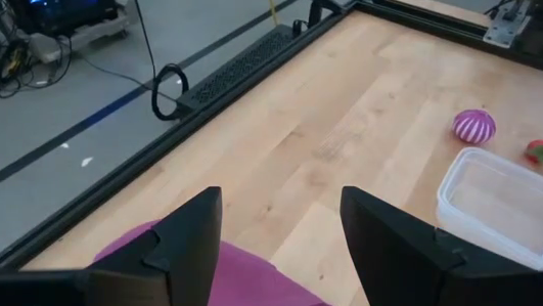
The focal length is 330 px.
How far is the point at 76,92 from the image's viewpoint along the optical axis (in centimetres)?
186.2

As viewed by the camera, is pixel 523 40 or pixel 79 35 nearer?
pixel 523 40

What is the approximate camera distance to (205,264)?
8.3 cm

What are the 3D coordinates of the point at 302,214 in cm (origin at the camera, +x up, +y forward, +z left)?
(-7.6, 41.5, -3.7)

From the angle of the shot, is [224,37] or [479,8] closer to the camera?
[224,37]

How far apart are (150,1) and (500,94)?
2720 mm

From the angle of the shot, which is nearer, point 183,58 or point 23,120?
point 23,120

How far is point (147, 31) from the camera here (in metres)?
2.35

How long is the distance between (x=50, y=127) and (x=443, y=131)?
1838 mm

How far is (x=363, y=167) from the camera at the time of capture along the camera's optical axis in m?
0.47

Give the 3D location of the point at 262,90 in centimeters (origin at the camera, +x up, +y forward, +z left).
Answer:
(10.9, 57.4, 1.7)

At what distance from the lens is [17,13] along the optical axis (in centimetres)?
180.4

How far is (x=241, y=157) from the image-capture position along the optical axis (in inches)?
18.60

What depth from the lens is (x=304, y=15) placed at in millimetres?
2533

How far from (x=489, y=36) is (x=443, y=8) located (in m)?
0.16

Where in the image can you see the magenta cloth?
(232,287)

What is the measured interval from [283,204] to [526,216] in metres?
0.30

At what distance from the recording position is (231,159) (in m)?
0.47
